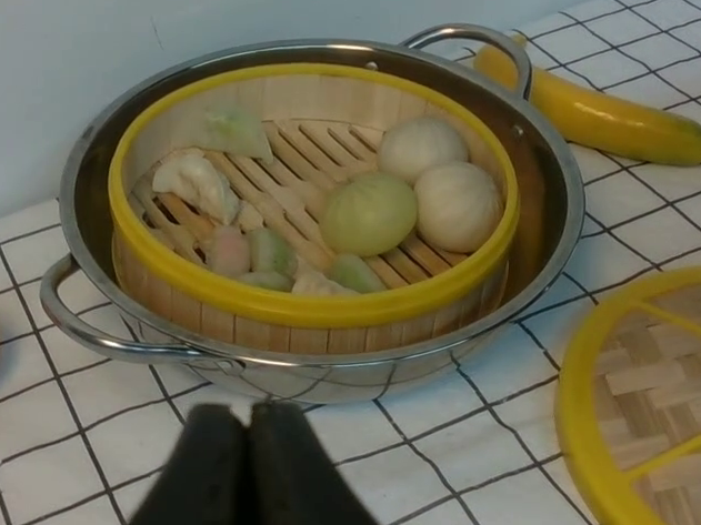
Query: Along the viewing direction, how far away is the point at (136, 435)? No need to be exact.
Result: approx. 19 inches
Query: Along the viewing direction, how far away is the point at (297, 521)? No need to be exact.
Result: approx. 3 inches
Query: Along the viewing direction, how far away is the point at (4, 117)? No need to be exact.
Result: approx. 22 inches
